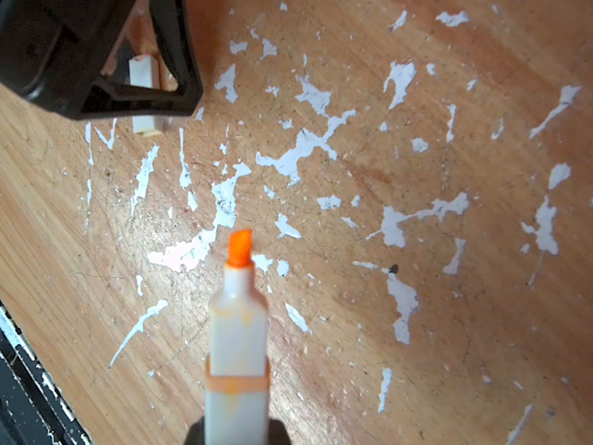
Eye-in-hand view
Find the depth of the spot at (293, 181).
a: 29.8 cm
b: 17.7 cm
b
Is it the case that the spot at (532, 345) lies farther from the camera than the spot at (78, 103)?
a: No
b: Yes
b
does the spot at (399, 200) sit closer to the lens than the spot at (22, 195) does
a: No
b: Yes
b
I'd like to know which is nearer the camera: the spot at (2, 33) or the spot at (176, 444).
a: the spot at (176, 444)
b: the spot at (2, 33)
b
How much distance lies between the spot at (532, 345) and the spot at (22, 195), point to point?
a: 27.0 cm
b: 10.1 cm
c: 16.5 cm
a
